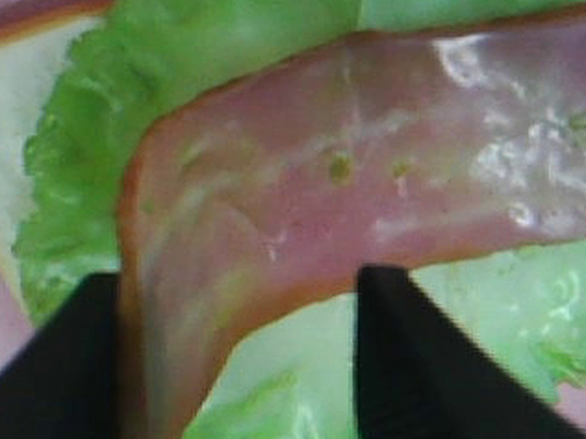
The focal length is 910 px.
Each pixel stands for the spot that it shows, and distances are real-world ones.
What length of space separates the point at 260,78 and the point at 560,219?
0.059 m

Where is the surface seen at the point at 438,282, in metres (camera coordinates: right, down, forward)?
(0.026, 0.011, 0.168)

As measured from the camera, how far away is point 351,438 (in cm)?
17.4

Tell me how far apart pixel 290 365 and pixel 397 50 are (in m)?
0.058

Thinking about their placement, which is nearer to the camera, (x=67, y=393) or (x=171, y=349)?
(x=67, y=393)

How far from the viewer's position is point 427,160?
5.95 inches

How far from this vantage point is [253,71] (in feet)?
0.465

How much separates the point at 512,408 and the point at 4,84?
9.4 centimetres

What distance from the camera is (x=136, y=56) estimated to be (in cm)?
14.1

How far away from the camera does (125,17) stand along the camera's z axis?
14.0 cm

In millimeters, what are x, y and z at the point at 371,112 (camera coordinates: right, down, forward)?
(13, -17, 146)

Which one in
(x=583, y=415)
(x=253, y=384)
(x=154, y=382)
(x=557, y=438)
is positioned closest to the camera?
(x=557, y=438)

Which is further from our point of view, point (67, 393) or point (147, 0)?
point (147, 0)

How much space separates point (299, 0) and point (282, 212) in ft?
0.109

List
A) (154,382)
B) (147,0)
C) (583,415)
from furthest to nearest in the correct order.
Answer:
1. (583,415)
2. (147,0)
3. (154,382)

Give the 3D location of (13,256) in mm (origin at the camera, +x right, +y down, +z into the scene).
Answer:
(-46, 6, 151)

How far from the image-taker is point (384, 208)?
15.3cm

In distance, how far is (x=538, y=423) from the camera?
0.086 meters

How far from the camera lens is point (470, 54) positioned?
14.6cm

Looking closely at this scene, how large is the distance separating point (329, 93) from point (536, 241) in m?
0.048

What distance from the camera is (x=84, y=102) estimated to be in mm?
142

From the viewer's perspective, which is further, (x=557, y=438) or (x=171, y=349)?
(x=171, y=349)
